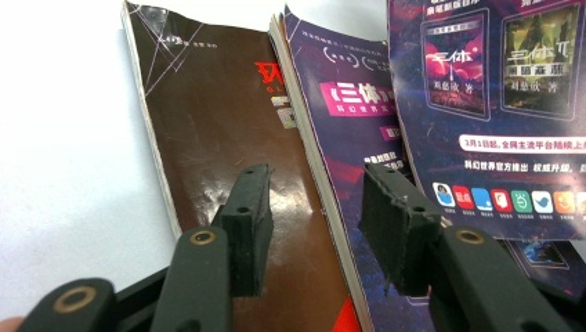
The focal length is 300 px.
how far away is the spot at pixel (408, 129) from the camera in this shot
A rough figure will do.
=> The depth is 8 inches.
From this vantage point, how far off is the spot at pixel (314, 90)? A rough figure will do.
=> Depth: 7 inches.
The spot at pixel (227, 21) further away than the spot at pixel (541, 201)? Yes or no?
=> Yes
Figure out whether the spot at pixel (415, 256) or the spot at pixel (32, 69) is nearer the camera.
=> The spot at pixel (415, 256), I think.
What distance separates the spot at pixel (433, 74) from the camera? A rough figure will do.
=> About 7 inches.
